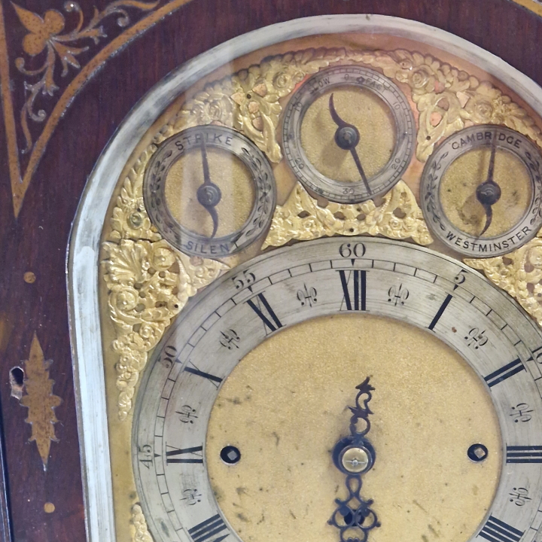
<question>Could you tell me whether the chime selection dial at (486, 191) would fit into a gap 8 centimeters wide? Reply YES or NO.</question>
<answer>YES</answer>
